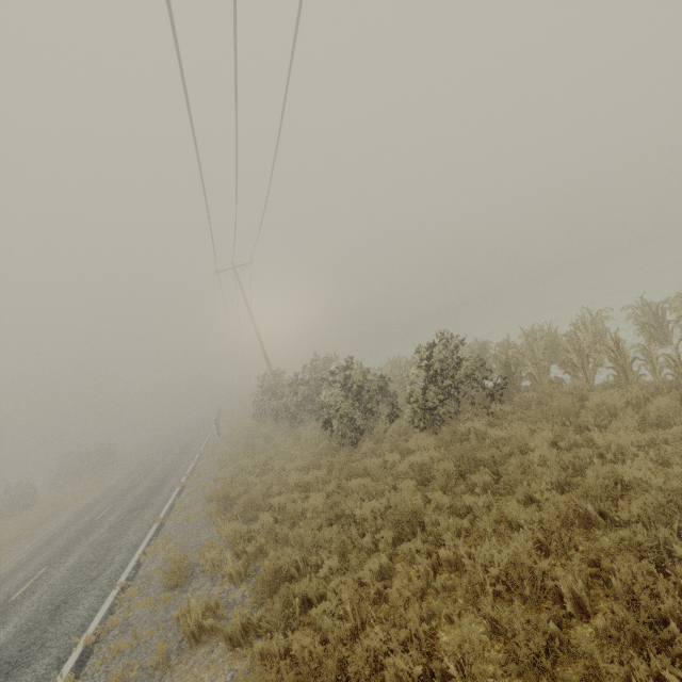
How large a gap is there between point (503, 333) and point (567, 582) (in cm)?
2406

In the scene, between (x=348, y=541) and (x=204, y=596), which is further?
(x=204, y=596)

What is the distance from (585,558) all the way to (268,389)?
2183cm

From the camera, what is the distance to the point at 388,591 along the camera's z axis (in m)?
4.77

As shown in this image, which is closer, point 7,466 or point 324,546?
point 324,546

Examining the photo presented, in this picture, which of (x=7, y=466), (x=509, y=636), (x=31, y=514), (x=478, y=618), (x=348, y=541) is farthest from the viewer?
(x=7, y=466)

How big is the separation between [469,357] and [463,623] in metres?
7.09

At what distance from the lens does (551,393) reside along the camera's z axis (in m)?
9.05

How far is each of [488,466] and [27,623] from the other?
1108 cm

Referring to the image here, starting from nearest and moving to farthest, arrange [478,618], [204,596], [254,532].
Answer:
[478,618] → [204,596] → [254,532]

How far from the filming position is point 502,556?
416 centimetres

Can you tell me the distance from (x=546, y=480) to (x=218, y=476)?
38.6 feet

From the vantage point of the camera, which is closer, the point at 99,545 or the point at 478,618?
the point at 478,618

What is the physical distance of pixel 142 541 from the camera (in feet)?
34.4

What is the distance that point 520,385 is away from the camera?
1124 cm

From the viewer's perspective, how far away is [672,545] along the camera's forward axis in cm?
354

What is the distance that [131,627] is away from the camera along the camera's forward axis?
21.6ft

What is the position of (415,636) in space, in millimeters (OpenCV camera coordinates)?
(905, 3614, 4168)
